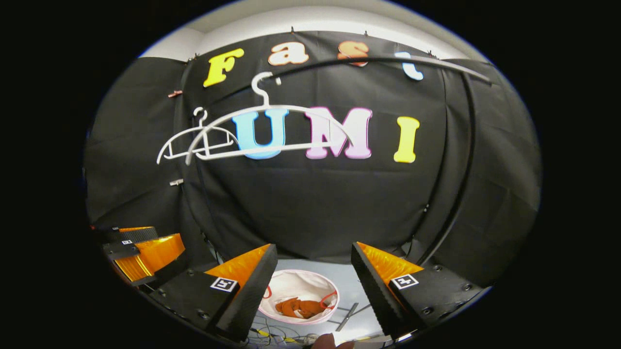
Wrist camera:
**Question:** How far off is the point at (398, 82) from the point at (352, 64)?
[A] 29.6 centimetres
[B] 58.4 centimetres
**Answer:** A

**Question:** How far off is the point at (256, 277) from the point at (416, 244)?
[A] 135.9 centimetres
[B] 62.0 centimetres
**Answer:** A

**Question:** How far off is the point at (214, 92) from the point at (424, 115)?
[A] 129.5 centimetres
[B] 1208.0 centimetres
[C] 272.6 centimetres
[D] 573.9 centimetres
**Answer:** A

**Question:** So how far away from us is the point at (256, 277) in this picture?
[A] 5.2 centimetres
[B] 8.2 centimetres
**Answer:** B

